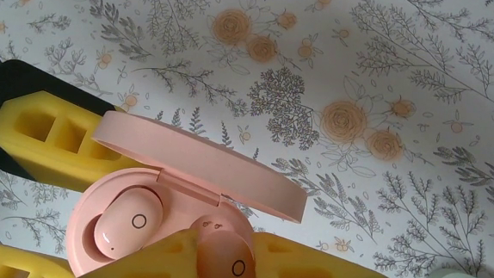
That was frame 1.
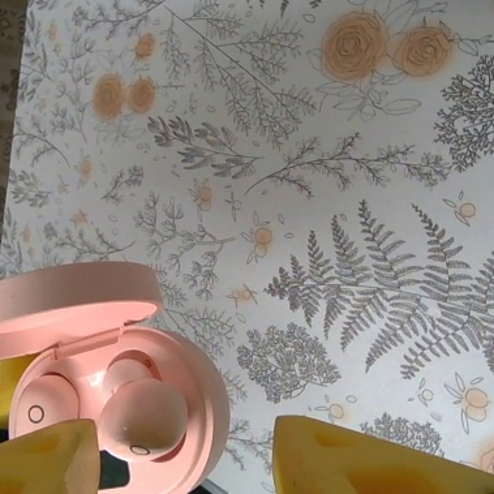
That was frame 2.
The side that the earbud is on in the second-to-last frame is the left.
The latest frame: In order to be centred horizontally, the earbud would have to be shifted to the right.
